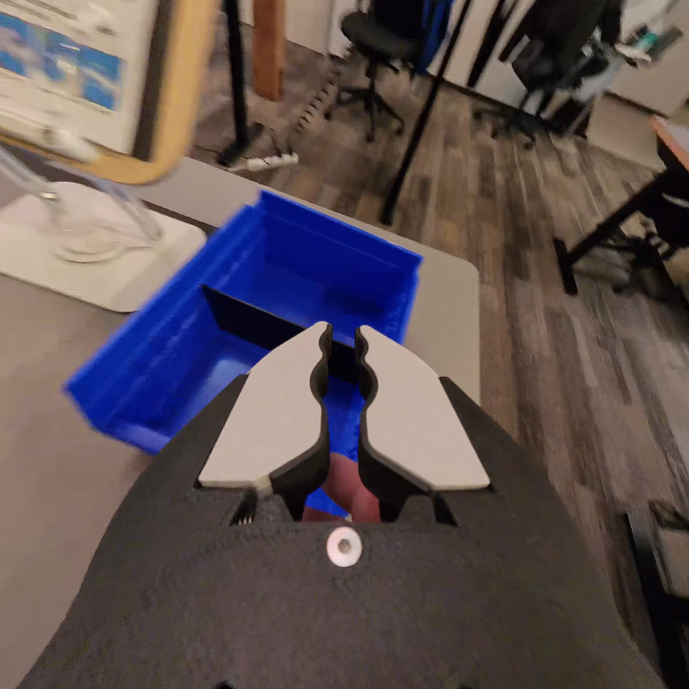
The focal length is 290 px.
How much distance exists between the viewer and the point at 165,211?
431 mm

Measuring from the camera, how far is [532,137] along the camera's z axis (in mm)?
2931

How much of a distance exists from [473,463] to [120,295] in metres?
0.414

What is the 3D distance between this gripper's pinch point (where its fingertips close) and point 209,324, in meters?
0.240

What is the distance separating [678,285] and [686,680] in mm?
2438

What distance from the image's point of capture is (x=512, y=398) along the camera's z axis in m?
1.343

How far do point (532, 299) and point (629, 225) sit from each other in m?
1.824

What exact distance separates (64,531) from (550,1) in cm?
398.7

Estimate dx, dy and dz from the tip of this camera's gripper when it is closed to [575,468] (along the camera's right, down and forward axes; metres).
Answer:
(0.983, 0.535, 1.084)

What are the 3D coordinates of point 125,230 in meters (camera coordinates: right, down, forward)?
(-0.291, -0.151, 0.384)

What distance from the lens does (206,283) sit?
0.296m

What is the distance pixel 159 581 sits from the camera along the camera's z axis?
46mm

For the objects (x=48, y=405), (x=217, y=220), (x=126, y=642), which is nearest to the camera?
(x=126, y=642)

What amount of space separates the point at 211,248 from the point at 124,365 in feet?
0.436

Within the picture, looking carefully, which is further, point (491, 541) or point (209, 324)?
point (209, 324)

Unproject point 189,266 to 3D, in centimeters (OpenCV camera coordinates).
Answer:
(-14.3, -7.2, 26.6)

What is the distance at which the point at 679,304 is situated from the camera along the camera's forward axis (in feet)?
6.880

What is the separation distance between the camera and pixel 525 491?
0.206 ft

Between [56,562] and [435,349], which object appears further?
[435,349]

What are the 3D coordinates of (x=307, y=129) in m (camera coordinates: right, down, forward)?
(-0.279, -1.630, 2.194)

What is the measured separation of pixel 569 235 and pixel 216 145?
2623mm

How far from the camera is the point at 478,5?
284.4 cm

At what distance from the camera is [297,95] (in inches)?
95.98

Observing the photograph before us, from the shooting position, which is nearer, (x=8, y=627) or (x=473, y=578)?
(x=473, y=578)

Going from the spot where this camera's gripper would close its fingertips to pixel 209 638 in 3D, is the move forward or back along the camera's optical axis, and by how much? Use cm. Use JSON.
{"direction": "back", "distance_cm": 10.4}

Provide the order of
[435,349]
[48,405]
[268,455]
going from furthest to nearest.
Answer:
1. [435,349]
2. [48,405]
3. [268,455]

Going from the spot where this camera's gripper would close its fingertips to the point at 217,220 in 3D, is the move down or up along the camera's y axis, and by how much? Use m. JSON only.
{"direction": "up", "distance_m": 0.183}
